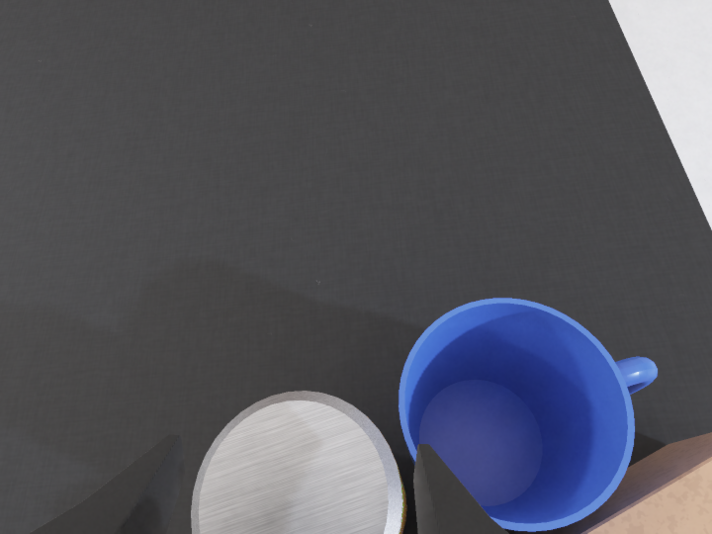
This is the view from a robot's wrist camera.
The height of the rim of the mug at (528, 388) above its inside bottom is 10 centimeters.
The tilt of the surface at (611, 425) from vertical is 1 deg.
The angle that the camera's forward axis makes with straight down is 27 deg.
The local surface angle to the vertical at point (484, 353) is 5 deg.
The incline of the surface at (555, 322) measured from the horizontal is 89 deg.
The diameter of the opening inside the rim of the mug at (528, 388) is 8 centimeters.
